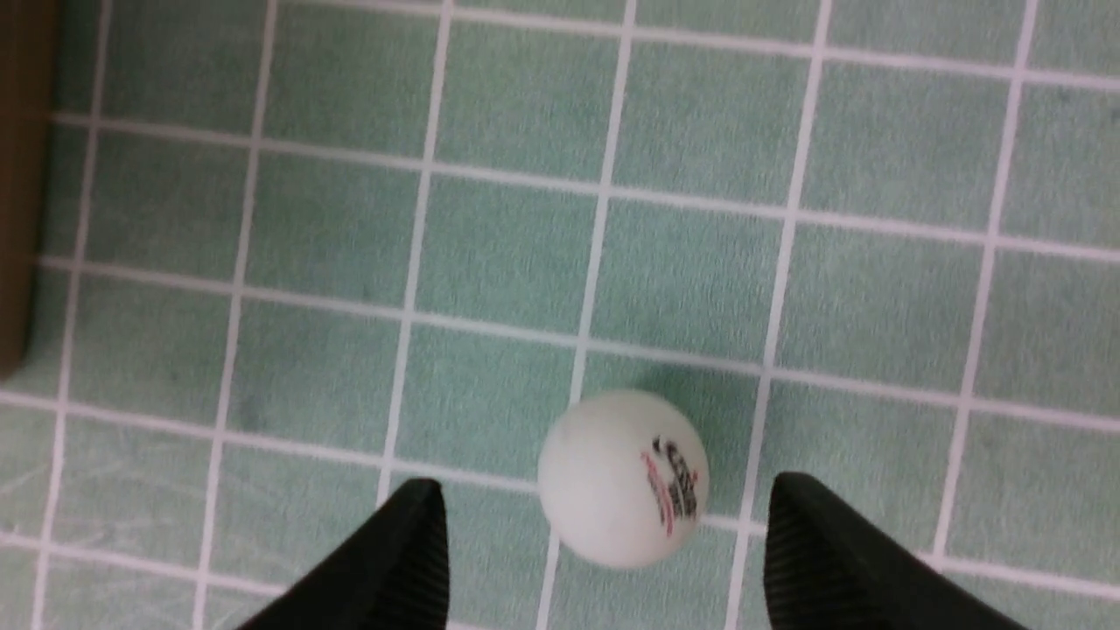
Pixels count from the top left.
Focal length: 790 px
Q: will need to grip the ball at (624, 477), how wide is it
(Unit: inches) Number only.
A: 1.6
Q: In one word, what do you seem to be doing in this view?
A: Grasping
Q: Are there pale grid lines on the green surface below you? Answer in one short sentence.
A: Yes, pale lines form a grid across the green surface.
Q: Depth reading at the ball at (624, 477) (inches)? Number only.
A: 6.8
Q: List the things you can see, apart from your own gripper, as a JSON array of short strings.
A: ["white ball with dark and red markings", "green surface with a pale grid", "brown object at the left edge"]
